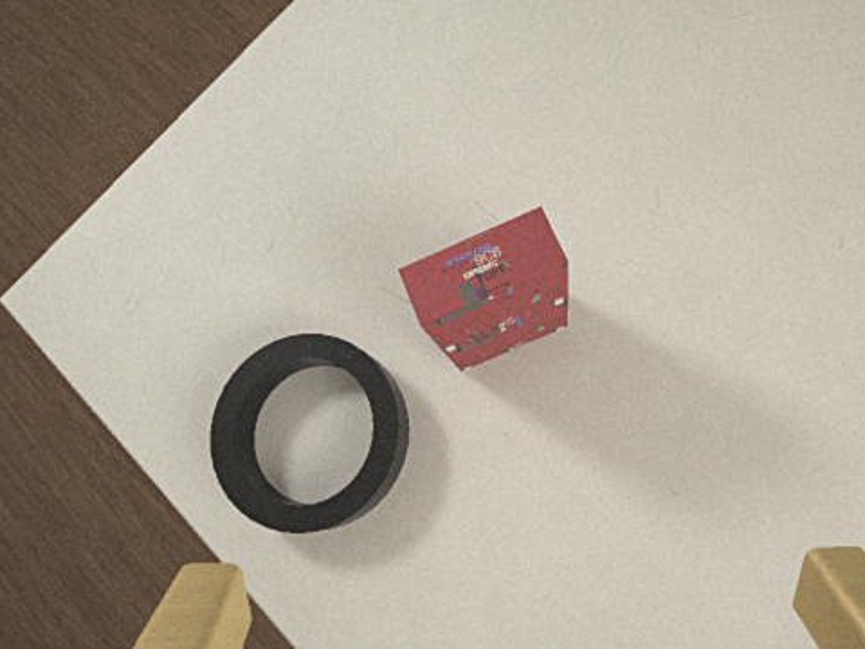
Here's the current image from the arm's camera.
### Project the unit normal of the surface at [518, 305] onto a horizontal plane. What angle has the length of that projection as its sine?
90 degrees.

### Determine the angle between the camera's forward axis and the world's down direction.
18 degrees.

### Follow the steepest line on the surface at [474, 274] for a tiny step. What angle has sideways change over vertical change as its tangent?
90 degrees.

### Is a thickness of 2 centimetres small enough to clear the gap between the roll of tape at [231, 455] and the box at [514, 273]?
Yes.

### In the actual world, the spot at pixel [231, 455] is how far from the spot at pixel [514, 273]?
19 centimetres.

